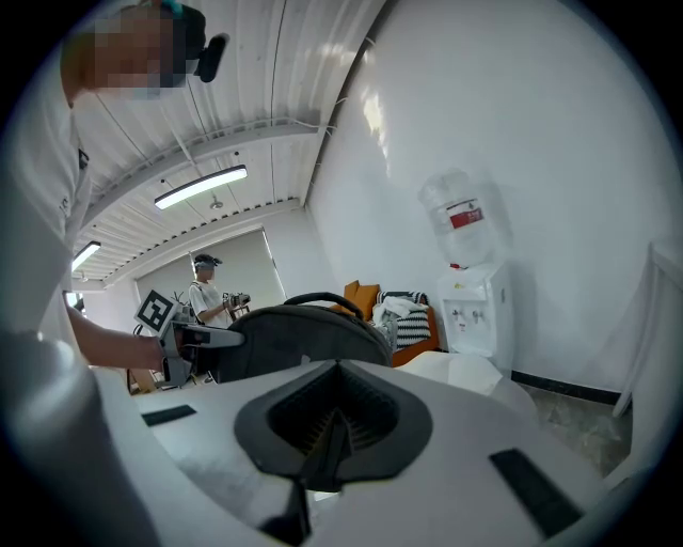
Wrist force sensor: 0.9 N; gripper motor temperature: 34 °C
Who's farther from the camera here, point 287,284 or point 467,233? -> point 287,284
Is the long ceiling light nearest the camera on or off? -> Switched on
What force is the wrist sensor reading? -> The wrist force sensor reads 0.9 N.
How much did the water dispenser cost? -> The photo can't show what the water dispenser cost, so I can't tell.
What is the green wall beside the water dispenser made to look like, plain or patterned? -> The wall beside the water dispenser is not green; it is plain white.
Say how much deeper point 248,256 sits than the spot at 289,337. Give it in m. Round it. -> 2.8m
How much farther off is point 339,157 than point 450,325 in m? Round it. -> 0.9m
